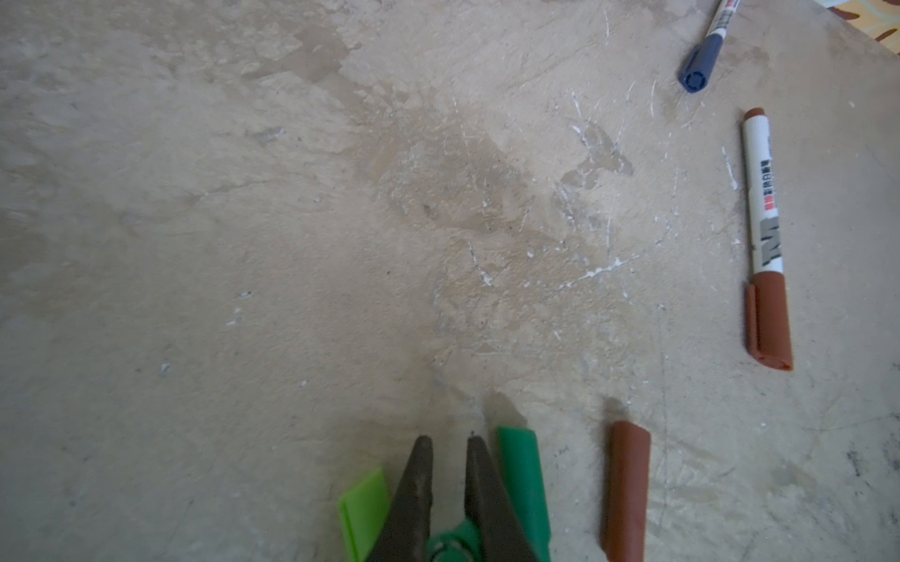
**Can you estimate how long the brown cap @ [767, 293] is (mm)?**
About 41 mm.

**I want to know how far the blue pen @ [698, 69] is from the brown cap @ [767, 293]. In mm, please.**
About 123 mm.

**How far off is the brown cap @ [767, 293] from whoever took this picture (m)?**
About 0.146 m.

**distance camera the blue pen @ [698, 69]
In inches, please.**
About 7.1 in.

